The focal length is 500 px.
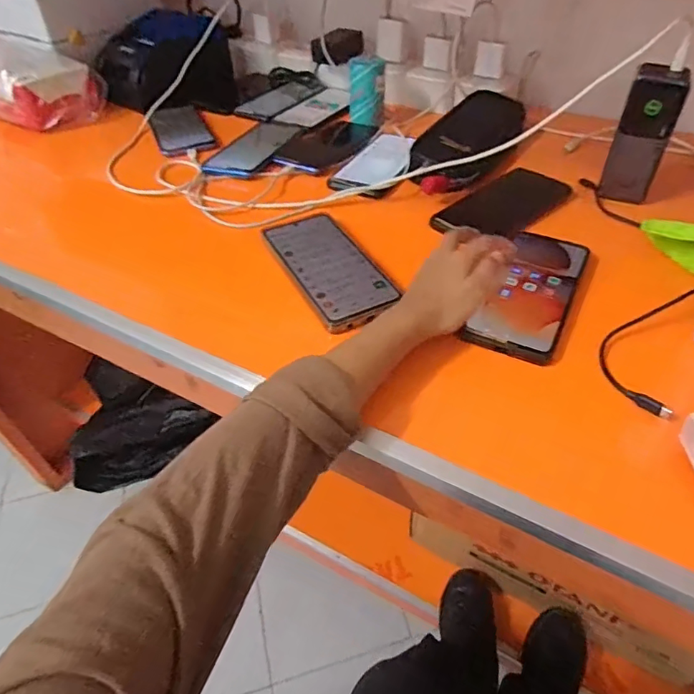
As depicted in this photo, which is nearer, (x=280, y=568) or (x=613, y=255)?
(x=613, y=255)

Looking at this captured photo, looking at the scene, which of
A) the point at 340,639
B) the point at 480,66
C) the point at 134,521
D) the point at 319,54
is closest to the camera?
the point at 134,521

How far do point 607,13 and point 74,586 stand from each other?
3.194 feet

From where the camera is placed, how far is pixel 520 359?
0.39 m

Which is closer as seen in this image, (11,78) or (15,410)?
(11,78)

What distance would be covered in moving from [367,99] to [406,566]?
86.7 centimetres

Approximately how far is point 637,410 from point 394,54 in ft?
2.27

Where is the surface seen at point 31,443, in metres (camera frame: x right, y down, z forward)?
(-0.749, 0.235, 1.224)

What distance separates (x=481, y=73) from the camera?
2.406 feet

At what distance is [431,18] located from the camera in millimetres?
753

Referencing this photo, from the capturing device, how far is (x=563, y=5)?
762 millimetres

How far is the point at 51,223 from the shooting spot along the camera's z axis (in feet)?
3.25

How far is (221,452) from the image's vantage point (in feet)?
0.93

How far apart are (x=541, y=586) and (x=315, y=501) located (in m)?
0.49

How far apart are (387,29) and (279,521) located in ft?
2.54

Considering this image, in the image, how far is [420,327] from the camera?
1.215 ft

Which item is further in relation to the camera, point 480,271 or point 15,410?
point 15,410

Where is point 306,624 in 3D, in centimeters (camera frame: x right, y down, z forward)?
(-8.5, 60.7, 106.4)

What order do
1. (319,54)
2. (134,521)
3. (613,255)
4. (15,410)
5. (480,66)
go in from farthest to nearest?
1. (15,410)
2. (319,54)
3. (480,66)
4. (613,255)
5. (134,521)

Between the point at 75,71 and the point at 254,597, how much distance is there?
1.03 meters

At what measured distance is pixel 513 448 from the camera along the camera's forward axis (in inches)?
13.91

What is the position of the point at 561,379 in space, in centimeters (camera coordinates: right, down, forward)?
(16.9, 2.6, 38.0)

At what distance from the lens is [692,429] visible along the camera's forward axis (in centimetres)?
30.4
